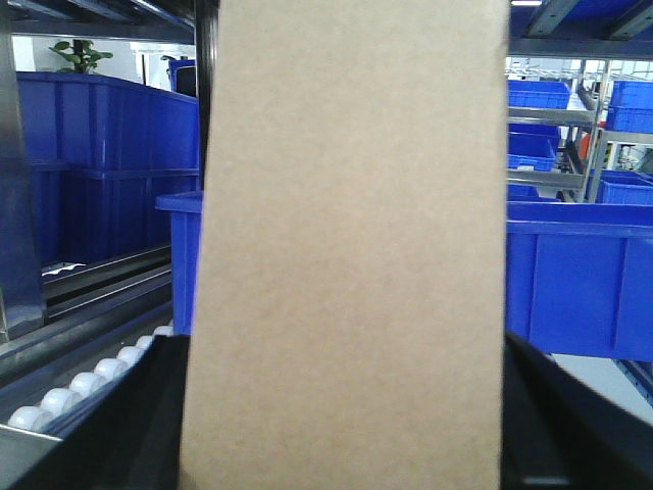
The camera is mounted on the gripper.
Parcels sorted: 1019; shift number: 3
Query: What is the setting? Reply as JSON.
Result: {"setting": "storage area with metal racks and blue plastic bins"}
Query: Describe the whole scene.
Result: A plain tan, box-like object is close to the camera and blocks much of the view, with dark gripper parts on either side of its lower end. Behind it are blue plastic bins on metal racks, and a row of white rollers runs along the left. A green plant is visible at the upper left.
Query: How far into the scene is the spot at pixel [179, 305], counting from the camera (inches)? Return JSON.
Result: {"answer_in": 24.0}
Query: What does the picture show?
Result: A plain tan object fills the middle of the view, with blue plastic bins and metal racks behind it.
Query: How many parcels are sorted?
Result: 1019 parcels
